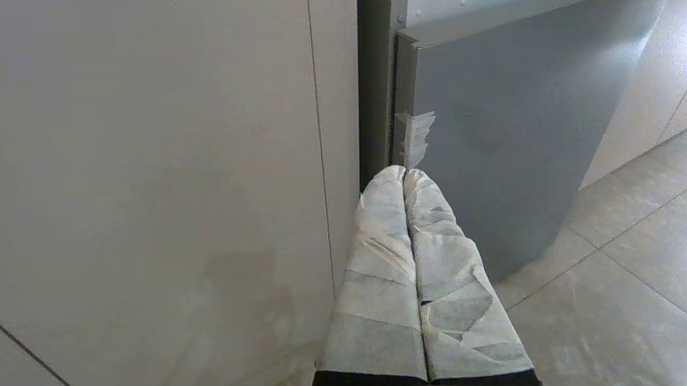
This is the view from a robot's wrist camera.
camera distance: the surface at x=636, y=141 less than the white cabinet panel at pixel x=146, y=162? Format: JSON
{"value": false}
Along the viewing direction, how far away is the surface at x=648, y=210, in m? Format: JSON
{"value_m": 1.365}
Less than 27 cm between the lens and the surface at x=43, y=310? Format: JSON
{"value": false}
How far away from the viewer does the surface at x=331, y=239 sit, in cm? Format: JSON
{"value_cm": 75.9}
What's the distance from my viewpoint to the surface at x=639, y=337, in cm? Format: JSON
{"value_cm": 105.6}
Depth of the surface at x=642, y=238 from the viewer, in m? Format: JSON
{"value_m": 1.287}
